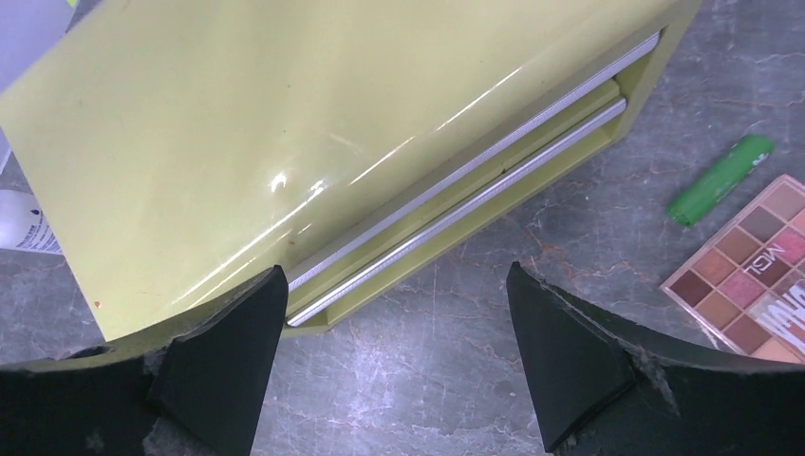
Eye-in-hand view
**Question:** Tell me the sideways distance I'd have to cover to line up with the eyeshadow palette at pixel (736, 285). Answer in cm. Format: JSON Positive means left.
**Answer:** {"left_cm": -21.1}

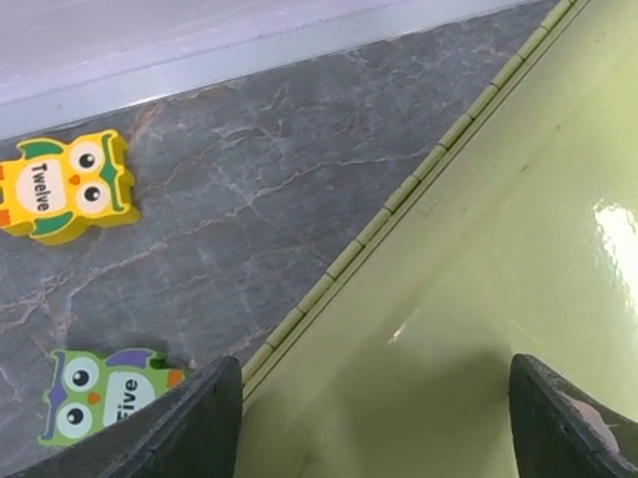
**Question:** Tell me the sideways distance I'd have to cover to line up with the yellow owl block at pixel (65, 187). Answer in cm. Format: JSON Use signs: + is left.
**Answer:** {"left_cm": 16.4}

